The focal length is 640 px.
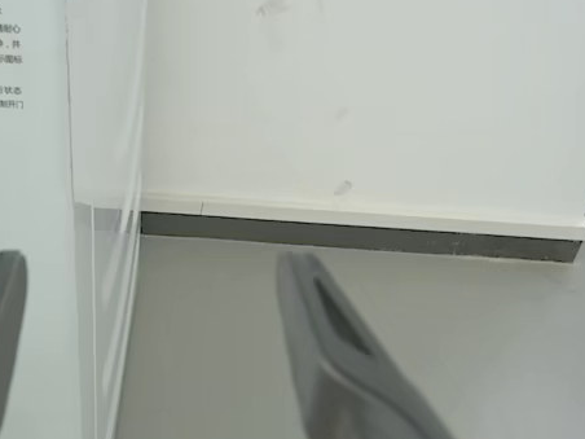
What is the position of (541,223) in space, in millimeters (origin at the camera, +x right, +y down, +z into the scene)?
(361, 6, 1053)

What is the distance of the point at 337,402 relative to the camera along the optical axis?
88 millimetres

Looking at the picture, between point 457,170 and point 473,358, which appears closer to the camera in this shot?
point 473,358

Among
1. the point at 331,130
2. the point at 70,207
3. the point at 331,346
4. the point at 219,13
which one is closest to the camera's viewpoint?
the point at 331,346

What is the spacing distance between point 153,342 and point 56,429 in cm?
43.4

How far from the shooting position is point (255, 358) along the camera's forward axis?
82.7 centimetres

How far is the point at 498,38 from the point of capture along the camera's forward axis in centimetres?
90.2

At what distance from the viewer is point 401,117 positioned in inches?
37.19

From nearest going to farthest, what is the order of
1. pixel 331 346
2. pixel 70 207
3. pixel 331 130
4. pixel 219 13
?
1. pixel 331 346
2. pixel 70 207
3. pixel 219 13
4. pixel 331 130

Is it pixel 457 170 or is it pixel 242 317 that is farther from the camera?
pixel 457 170

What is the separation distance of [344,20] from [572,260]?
55.2cm

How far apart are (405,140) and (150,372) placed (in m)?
0.48

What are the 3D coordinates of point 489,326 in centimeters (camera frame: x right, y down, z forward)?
(26.4, 14.8, 95.5)

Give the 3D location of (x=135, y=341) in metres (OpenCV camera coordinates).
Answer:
(-0.205, 0.160, 0.814)

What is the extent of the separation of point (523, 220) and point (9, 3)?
92.8cm

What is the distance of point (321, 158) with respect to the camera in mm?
969

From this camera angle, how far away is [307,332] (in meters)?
0.10

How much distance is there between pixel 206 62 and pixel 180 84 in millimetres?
48

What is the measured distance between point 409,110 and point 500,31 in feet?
0.47

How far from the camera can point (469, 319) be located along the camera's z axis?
37.89 inches

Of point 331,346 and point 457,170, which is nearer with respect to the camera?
point 331,346

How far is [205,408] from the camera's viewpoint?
2.431 feet

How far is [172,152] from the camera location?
940 mm
